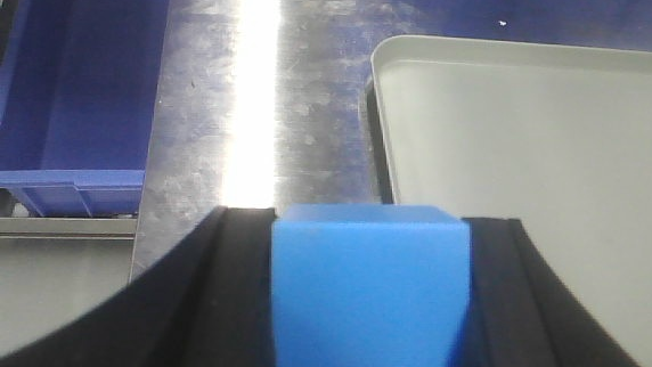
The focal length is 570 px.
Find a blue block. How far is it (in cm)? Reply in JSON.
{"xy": [372, 317], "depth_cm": 9.2}
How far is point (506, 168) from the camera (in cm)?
35.6
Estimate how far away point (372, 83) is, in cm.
37.9
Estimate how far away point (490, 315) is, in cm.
8.5
